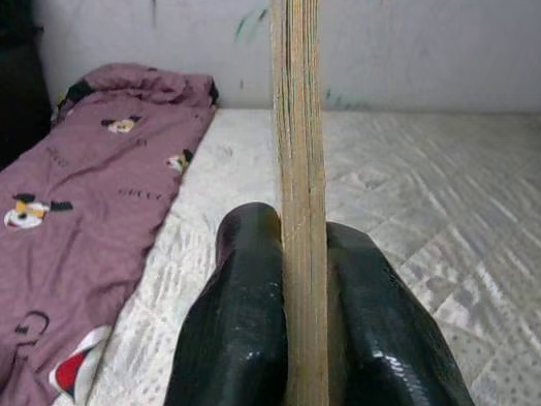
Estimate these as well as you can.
the depth at the book at 296,166 (meters)?
Answer: 0.075 metres
Quick one: depth of pixel 430,196 (meters)?
Answer: 0.943 metres
I want to know how far pixel 379,226 is from the camera. Answer in meters.
Answer: 0.832 metres
